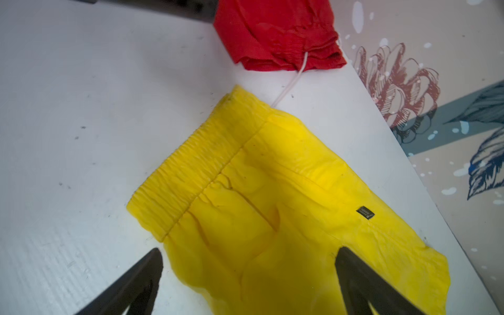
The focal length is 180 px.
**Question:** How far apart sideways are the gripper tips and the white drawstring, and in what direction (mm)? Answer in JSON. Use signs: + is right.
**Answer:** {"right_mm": 89}

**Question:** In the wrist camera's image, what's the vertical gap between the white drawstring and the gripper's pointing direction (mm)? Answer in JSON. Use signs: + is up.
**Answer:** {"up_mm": 54}

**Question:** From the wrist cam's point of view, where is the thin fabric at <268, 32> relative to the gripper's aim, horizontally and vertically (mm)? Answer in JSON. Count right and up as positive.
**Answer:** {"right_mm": 33, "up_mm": 126}

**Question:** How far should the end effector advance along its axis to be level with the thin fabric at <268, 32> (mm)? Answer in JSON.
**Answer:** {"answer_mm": 286}

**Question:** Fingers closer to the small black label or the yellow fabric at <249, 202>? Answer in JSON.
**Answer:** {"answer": "yellow fabric"}

